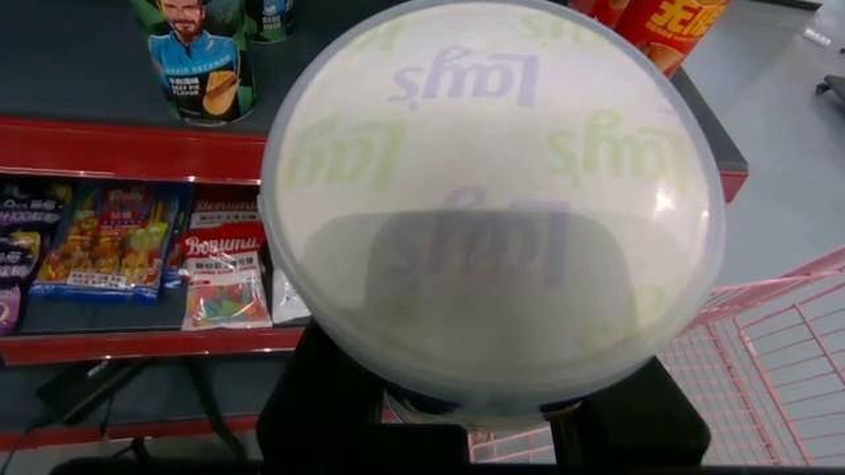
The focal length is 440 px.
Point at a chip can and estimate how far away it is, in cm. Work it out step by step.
Location: (194, 28)
Opposite edges: (153, 65), (247, 53)
Size in the image = √((247 - 153)² + (65 - 53)²) = 95 px
Actual size ≈ 6.0 cm
Distance = focal length · actual size / size in the image = 440 · 6.0 / 95 = 27.8 cm
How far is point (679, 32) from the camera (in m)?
0.35
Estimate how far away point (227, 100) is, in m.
0.32
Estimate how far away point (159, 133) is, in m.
0.32
